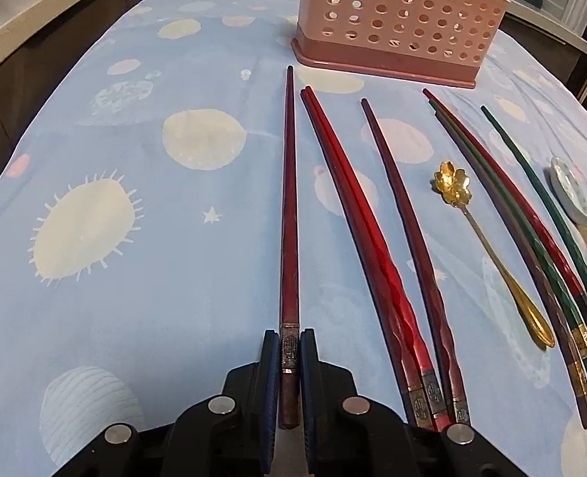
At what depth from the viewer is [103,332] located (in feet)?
0.393

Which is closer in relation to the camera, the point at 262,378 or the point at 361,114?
the point at 262,378

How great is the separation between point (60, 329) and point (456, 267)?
188 millimetres

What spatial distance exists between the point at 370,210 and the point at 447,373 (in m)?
0.087

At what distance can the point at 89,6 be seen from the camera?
41.5cm

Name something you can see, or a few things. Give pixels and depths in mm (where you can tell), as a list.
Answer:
- white ceramic spoon [585,208]
- gold flower spoon [486,247]: 166 mm
- dark red chopstick [289,202]: 166 mm

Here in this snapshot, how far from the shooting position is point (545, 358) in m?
0.129

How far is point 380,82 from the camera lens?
0.827ft

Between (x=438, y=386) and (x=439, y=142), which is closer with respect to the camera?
(x=438, y=386)

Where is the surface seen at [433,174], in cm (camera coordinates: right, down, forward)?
(8.6, -4.0, 19.4)

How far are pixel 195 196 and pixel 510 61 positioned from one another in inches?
19.50

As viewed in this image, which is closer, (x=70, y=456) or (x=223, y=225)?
(x=70, y=456)

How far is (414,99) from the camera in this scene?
9.58 inches

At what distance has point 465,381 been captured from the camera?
12.2 centimetres

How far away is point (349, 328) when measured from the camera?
0.133m

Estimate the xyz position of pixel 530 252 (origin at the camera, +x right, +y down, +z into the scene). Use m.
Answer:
(0.140, 0.007, 0.164)

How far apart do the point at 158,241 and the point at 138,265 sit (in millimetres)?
15

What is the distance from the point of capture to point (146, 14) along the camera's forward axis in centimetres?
33.1
